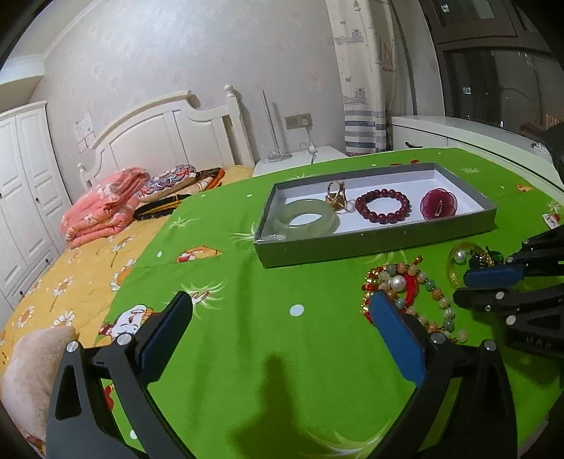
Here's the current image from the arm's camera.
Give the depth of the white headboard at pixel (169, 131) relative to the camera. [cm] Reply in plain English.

The distance between the lens and the white headboard at pixel (169, 131) is 123.7 cm.

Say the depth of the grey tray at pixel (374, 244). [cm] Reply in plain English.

Relative to the camera, the grey tray at pixel (374, 244) sits at a depth of 20.0 cm.

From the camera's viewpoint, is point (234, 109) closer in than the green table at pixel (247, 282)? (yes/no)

No.

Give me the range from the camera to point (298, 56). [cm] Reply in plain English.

Looking through the camera, point (298, 56) is about 106.2 cm away.

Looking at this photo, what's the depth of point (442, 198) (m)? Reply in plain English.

Point (442, 198) appears at a camera distance of 0.199 m.

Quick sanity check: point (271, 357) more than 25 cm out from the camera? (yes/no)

No.

